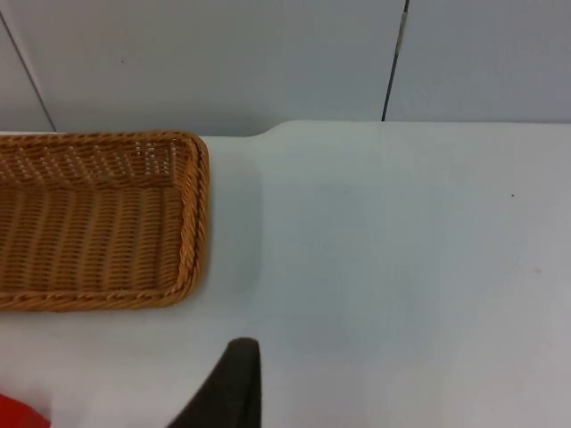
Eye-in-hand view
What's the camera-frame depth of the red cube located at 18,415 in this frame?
Around 397 mm.

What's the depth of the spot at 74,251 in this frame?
Around 528 mm.

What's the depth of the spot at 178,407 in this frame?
Around 449 mm.

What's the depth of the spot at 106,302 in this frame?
Around 436 mm.

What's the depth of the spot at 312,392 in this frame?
Around 455 mm.

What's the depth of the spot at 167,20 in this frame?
Around 539 mm.

